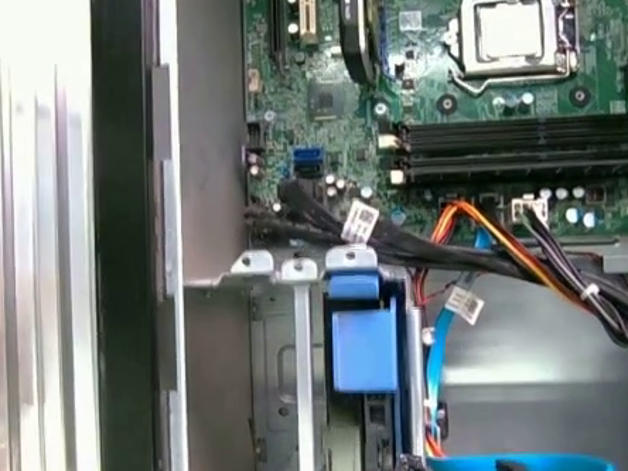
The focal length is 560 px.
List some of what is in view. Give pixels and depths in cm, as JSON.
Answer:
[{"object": "green motherboard", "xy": [512, 111], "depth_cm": 32.1}, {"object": "disk", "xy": [362, 342], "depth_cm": 18.6}, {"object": "metal drive cage", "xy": [272, 354], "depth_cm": 34.8}]

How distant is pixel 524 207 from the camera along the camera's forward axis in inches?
11.56

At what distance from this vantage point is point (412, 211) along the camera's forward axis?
32.5cm

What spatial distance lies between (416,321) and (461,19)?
0.689 ft

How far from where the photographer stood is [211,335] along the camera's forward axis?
11.03 inches

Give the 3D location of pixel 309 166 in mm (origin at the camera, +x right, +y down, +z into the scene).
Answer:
(-2, -40, 332)

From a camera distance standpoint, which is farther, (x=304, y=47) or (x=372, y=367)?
(x=304, y=47)

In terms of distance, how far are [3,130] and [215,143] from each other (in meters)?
0.187

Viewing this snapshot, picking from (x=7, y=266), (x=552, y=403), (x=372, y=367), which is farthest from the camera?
(x=7, y=266)

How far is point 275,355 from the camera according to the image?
0.347 m

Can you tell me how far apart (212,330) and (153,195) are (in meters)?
0.112

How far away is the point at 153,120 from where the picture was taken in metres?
0.192

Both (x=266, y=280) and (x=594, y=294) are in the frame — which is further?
(x=594, y=294)

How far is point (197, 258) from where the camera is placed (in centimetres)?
26.8

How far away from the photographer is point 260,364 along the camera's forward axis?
34.7 cm

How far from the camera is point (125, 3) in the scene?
192 millimetres

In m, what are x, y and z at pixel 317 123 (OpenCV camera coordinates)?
(0.003, -0.066, 0.340)

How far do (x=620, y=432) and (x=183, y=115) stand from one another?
299 millimetres
